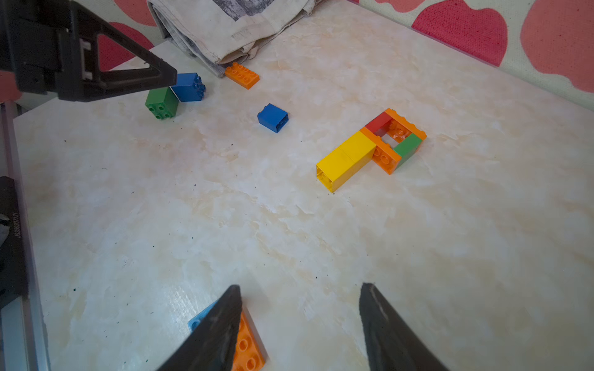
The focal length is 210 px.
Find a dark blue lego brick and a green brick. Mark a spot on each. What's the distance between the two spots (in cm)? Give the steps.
Dark blue lego brick: pixel (273, 117), depth ≈ 32.8 cm
Green brick: pixel (161, 102), depth ≈ 33.9 cm
Difference across the image ≈ 18.6 cm
Depth difference = 33.9 - 32.8 = 1.1 cm
Distance = sqrt(difference across the image^2 + depth difference^2) = sqrt(18.6^2 + 1.1^2) = 18.6 cm
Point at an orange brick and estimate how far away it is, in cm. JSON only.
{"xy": [246, 78], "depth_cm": 38.0}
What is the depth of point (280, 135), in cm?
33.1
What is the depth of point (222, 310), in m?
0.079
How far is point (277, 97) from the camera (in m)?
0.369
